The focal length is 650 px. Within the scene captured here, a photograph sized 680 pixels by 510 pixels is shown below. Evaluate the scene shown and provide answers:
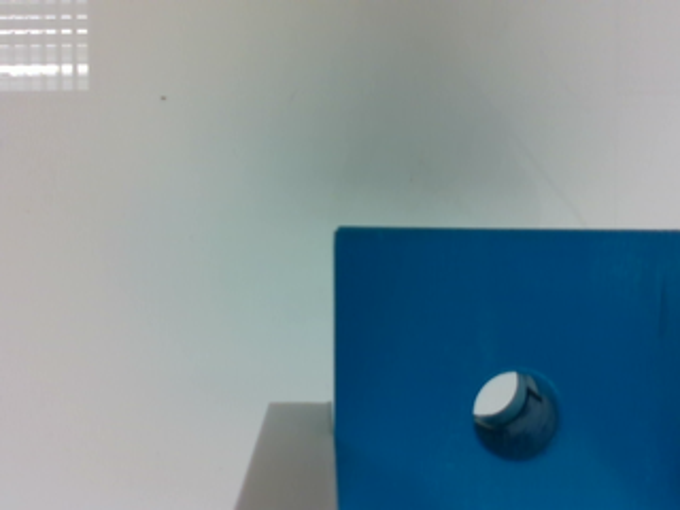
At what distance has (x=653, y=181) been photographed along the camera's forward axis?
1448 millimetres

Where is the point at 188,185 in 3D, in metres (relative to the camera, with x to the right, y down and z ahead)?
(-0.339, -0.150, 1.442)

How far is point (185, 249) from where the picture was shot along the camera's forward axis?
1446 mm

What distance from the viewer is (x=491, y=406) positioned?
145.6cm

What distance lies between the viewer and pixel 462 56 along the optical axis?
4.708 ft

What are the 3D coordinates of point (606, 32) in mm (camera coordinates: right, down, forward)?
(579, -482, 1436)

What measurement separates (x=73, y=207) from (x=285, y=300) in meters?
0.51

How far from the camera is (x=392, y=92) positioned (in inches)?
56.57

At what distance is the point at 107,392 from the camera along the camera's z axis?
145.5cm

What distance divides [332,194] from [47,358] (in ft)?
2.38

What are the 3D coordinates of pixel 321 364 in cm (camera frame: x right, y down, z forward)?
(-4.3, 24.7, 145.5)

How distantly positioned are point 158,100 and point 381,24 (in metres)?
0.52

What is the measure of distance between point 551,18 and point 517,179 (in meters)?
0.36

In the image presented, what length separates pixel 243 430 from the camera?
1460 millimetres

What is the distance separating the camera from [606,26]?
1.44 m

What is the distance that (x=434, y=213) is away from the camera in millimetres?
1446

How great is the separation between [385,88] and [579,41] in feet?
1.42

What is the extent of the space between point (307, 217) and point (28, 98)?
658mm
